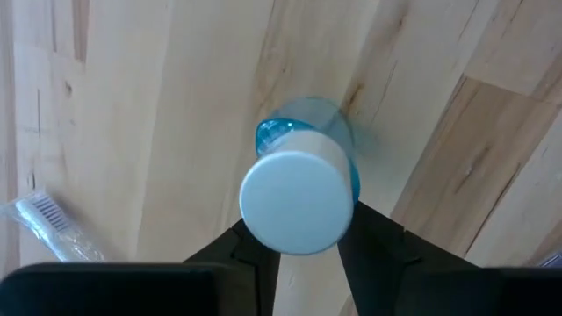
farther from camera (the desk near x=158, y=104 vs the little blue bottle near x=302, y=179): the desk
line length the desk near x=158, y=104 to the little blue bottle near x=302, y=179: 119 millimeters
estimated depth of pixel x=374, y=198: 143 millimeters
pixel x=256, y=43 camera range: 130 millimeters
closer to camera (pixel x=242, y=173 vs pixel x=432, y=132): pixel x=432, y=132
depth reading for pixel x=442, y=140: 129 millimeters
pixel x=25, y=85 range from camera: 159 millimeters
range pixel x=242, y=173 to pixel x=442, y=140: 98 millimeters
